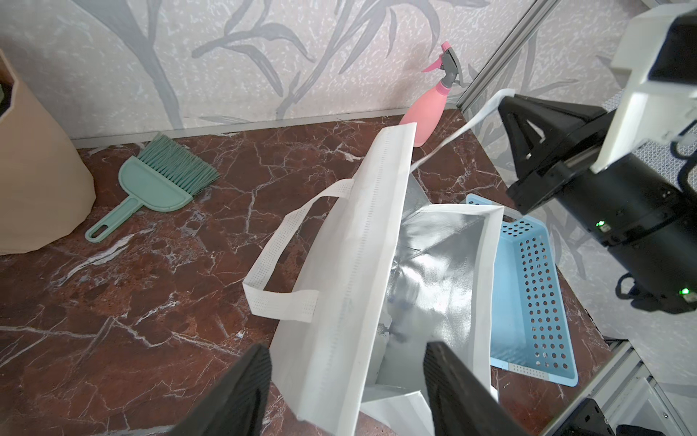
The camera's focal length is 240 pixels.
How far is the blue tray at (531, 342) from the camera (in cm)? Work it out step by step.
Physical size ≈ 30.7 cm
Edge pixels: (533, 376), (538, 220)
Size in the image = sqrt((538 - 533)^2 + (376 - 220)^2) = 156 px
Distance from the camera = focal length * physical size / size in the image = 240 * 30.7 / 156 = 47.2 cm
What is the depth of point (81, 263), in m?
0.35
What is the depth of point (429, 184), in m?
0.61
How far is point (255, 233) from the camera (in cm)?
43.6
